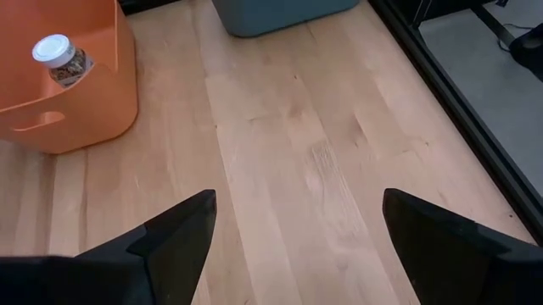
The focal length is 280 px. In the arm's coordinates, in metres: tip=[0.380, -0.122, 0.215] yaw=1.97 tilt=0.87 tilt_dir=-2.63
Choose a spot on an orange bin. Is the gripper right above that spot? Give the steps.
Orange bin: pixel (57, 119)
Where the gripper would land: (308, 267)
Offset right in the image ≈ -0.282 m
Offset up in the image ≈ 0.152 m
Image right, in the arm's axes = (cos(yaw), sin(yaw)) = (cos(1.97), sin(1.97)) = (-0.389, 0.921)
Image up, in the arm's axes = (-sin(yaw), cos(yaw)) = (-0.921, -0.389)
Move = offset right · image right + offset up · image up = -0.282 · (-0.389, 0.921) + 0.152 · (-0.921, -0.389) = (-0.030, -0.319) m
Goal = tip + move = (0.380, -0.122) + (-0.030, -0.319) = (0.350, -0.441) m
Distance to move = √((-0.030)² + (-0.319)²) = 0.320 m
Lined up (within 0.02 m)? 0.320 ≥ 0.02, so no
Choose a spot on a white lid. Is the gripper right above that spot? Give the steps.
White lid: pixel (53, 51)
Where the gripper would land: (308, 267)
Offset right in the image ≈ -0.288 m
Offset up in the image ≈ 0.228 m
Image right, in the arm's axes = (cos(yaw), sin(yaw)) = (cos(1.97), sin(1.97)) = (-0.389, 0.921)
Image up, in the arm's axes = (-sin(yaw), cos(yaw)) = (-0.921, -0.389)
Move = offset right · image right + offset up · image up = -0.288 · (-0.389, 0.921) + 0.228 · (-0.921, -0.389) = (-0.098, -0.354) m
Goal = tip + move = (0.380, -0.122) + (-0.098, -0.354) = (0.282, -0.476) m
Distance to move = √((-0.098)² + (-0.354)²) = 0.367 m
Lined up (within 0.02 m)? 0.367 ≥ 0.02, so no
